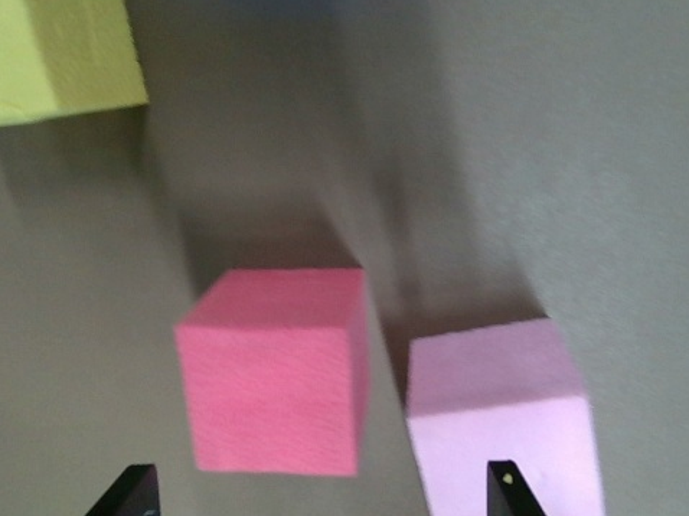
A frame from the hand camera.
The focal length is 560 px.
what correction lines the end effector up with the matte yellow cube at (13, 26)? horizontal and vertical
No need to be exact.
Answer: left 4 in, up 5 in
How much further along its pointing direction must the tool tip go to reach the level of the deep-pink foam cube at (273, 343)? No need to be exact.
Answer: ~1 in
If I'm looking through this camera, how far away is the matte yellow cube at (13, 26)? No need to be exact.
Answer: ~6 in
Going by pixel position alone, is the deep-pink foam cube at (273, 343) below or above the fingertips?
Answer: above
